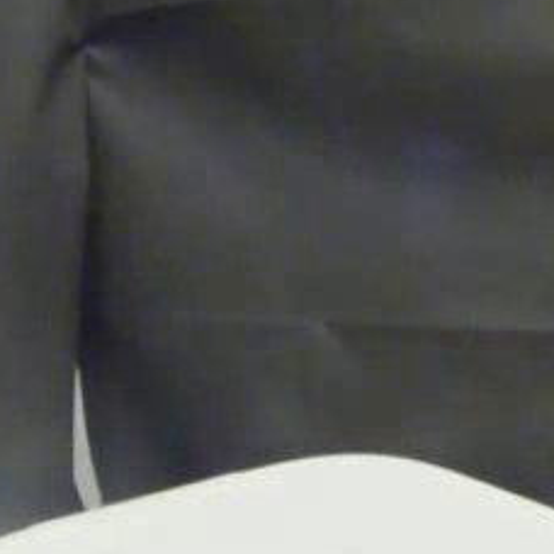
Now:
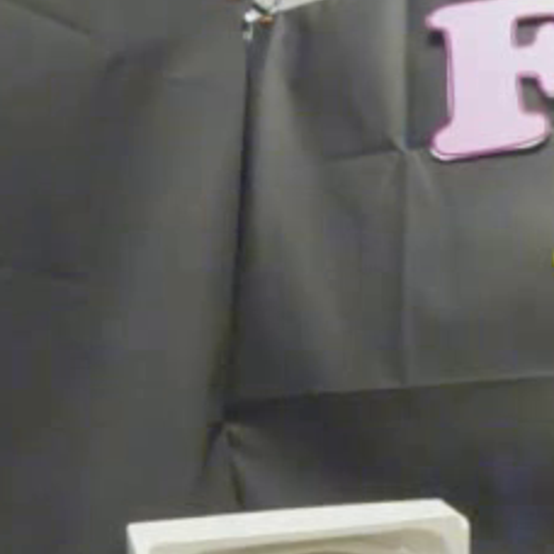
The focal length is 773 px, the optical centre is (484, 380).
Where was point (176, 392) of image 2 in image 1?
[24, 5]
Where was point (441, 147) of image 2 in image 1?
out of view
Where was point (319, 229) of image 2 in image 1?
out of view
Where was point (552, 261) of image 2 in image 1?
out of view
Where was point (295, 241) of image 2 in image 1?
out of view
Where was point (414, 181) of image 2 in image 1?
out of view
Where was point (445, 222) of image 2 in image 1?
out of view
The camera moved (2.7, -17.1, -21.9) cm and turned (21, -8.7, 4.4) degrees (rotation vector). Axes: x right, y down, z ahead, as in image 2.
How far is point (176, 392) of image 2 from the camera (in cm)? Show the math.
Match in image 1: (24, 5)
Lens distortion: too large to triangulate
Depth by eye ≈ 112.6 cm
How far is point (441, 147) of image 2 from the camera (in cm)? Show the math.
Match in image 1: out of view, so can't triangulate
Depth by eye ≈ 118.4 cm
